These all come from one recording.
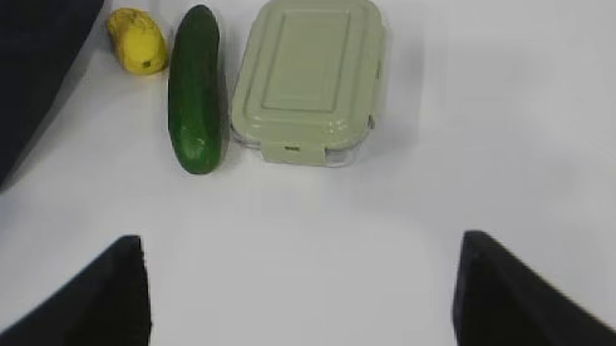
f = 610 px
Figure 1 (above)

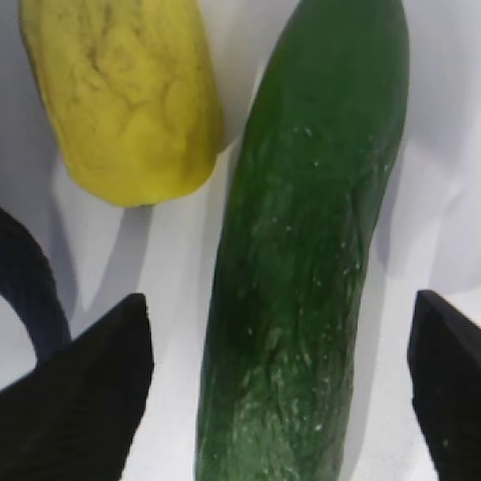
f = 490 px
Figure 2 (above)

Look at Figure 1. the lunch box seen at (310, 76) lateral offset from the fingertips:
right: 15 millimeters
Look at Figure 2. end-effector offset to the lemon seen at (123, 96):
left: 34 millimeters; up: 53 millimeters; forward: 15 millimeters
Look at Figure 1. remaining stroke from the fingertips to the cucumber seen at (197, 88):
351 millimeters
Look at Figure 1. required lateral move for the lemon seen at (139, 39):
left
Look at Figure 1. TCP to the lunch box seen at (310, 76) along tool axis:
320 millimeters
